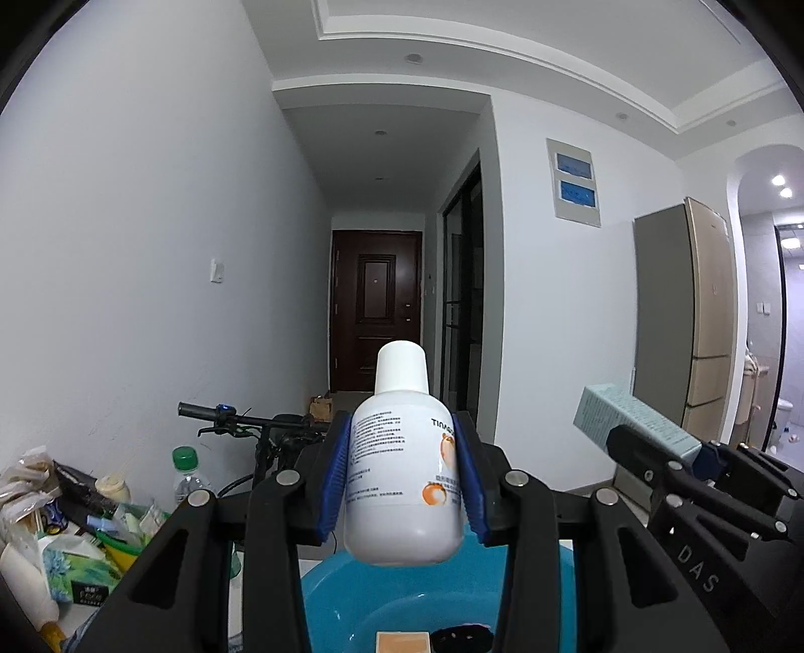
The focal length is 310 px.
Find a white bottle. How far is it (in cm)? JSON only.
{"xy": [402, 467], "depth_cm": 8.2}
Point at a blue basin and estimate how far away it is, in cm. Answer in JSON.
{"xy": [477, 586], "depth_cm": 29.8}
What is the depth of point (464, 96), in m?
1.346
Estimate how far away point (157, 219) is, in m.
0.634
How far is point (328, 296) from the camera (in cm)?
398.5
